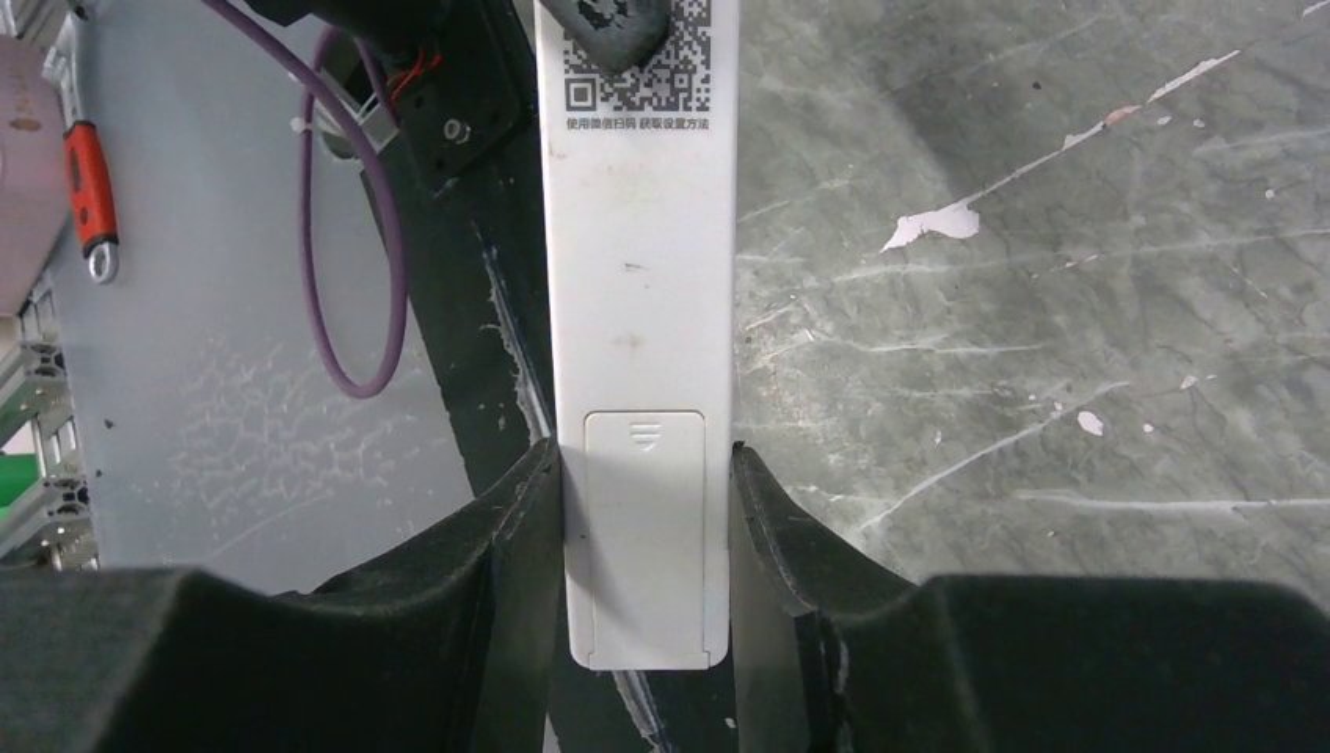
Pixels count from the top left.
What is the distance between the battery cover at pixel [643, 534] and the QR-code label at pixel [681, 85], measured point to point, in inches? 3.4in
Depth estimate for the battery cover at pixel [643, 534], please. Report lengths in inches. 5.5in
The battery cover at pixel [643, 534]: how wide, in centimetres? 2.4cm
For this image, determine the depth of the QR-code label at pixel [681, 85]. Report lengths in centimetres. 11.6cm
